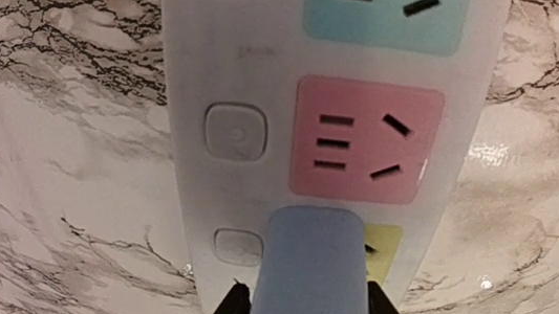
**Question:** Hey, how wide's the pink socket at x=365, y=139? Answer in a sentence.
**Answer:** The breadth of the pink socket at x=365, y=139 is about 0.034 m.

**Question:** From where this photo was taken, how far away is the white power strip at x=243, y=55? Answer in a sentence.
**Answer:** The white power strip at x=243, y=55 lies at roughly 0.076 m from the camera.

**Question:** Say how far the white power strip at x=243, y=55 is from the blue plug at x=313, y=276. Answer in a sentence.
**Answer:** The direct distance between the white power strip at x=243, y=55 and the blue plug at x=313, y=276 works out to 0.051 m.

